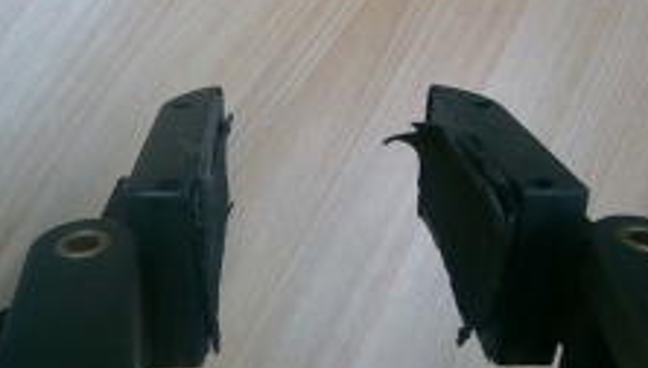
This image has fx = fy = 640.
Q1. Which is the more distant of pixel (188,357) and pixel (643,165)? Return JSON.
A1. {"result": "pixel (643,165)"}

Q2. Say the depth of pixel (591,18). (Unit: millimetres) Return JSON.
A2. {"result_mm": 217}

Q3. Who is nearer to the camera, pixel (89,346) or pixel (558,226)? Return JSON.
A3. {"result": "pixel (89,346)"}

Q4. Need to know the nearer one: pixel (71,141) or pixel (626,290). Return JSON.
A4. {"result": "pixel (626,290)"}

Q5. Estimate, in the real 3D scene, the distance from pixel (71,141) to pixel (188,357). (Unit: millimetres) Return JSON.
A5. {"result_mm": 99}

Q6. Distance of pixel (626,290) relative to pixel (591,18) in millimetres? Return JSON.
A6. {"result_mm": 173}

